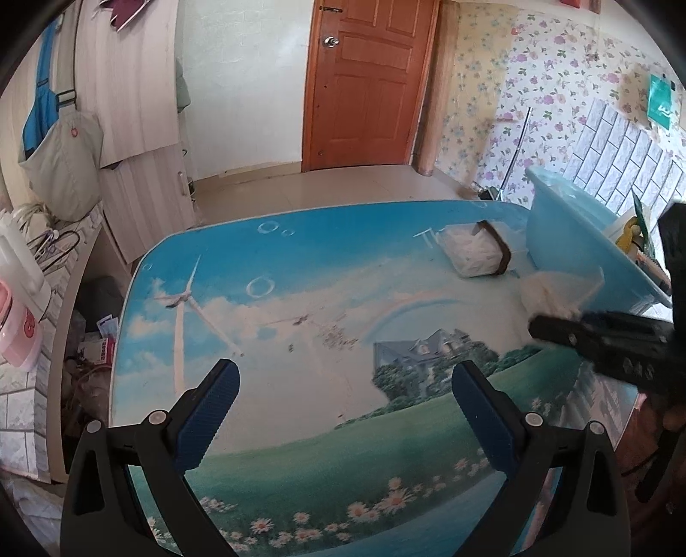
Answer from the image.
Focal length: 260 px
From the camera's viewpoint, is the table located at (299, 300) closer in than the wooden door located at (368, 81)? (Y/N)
Y
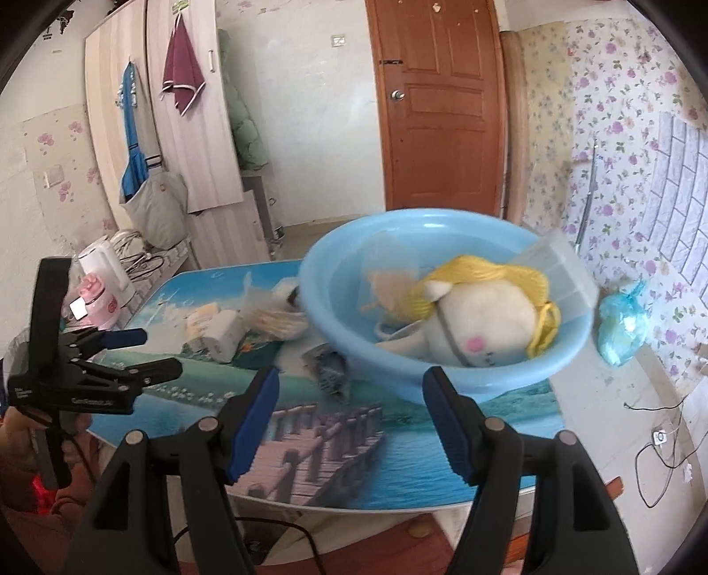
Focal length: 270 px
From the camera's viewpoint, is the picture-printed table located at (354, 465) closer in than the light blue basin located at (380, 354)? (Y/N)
N
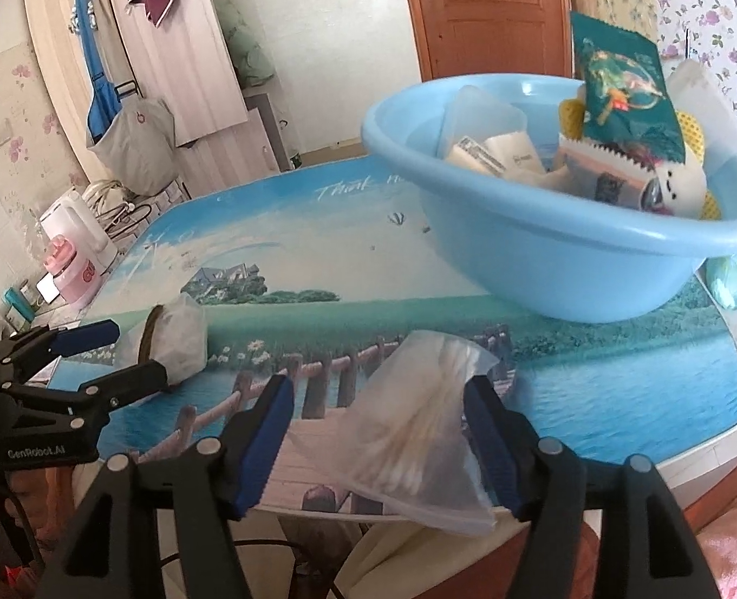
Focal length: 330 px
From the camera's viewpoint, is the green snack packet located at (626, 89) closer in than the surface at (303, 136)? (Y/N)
Y
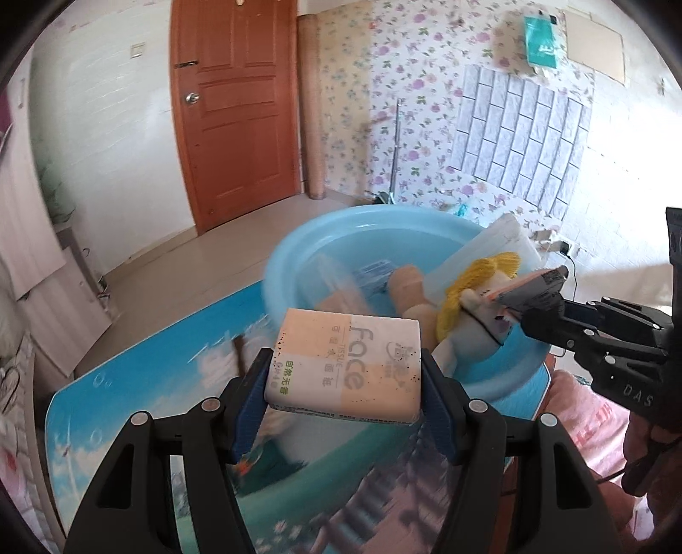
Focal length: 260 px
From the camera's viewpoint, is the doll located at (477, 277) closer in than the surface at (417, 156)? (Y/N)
Y
